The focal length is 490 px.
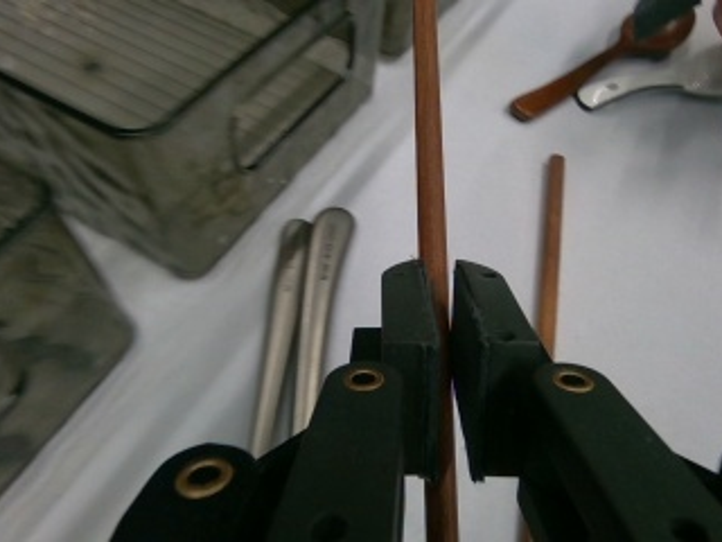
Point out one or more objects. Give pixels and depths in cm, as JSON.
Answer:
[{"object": "held chopstick", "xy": [432, 179], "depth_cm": 11.6}, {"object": "bin wall", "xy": [177, 125], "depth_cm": 14.3}]

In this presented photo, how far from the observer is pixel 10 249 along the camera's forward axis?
0.389 ft

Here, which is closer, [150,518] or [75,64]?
[150,518]

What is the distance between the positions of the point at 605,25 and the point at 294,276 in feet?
0.97

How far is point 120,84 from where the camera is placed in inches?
10.21

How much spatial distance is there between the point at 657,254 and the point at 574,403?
0.20 metres

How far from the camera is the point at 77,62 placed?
0.27 m

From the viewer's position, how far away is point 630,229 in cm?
23.4

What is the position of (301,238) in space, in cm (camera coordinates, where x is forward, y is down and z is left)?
(21.0, -1.4, 2.5)

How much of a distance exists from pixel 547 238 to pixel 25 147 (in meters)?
0.21

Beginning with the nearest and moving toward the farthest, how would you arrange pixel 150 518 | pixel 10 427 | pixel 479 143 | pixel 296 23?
pixel 150 518
pixel 10 427
pixel 296 23
pixel 479 143

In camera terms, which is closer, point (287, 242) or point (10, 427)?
point (10, 427)

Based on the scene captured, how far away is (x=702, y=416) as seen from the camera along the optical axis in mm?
185

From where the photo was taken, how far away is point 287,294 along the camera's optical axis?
195 mm

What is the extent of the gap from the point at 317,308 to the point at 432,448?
11.8 centimetres

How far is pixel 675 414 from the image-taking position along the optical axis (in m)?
0.18

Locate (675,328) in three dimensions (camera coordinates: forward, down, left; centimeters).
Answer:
(20.6, 2.5, -13.9)

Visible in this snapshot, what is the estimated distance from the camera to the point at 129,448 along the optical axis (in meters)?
0.17
